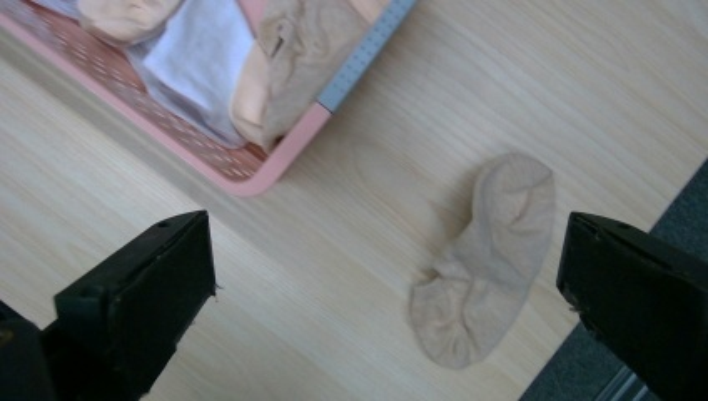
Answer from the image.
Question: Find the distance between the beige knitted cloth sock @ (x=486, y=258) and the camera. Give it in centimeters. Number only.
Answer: 27.1

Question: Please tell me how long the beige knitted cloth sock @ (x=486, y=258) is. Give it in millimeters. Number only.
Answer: 169

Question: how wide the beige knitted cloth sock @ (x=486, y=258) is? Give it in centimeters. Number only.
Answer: 6.7

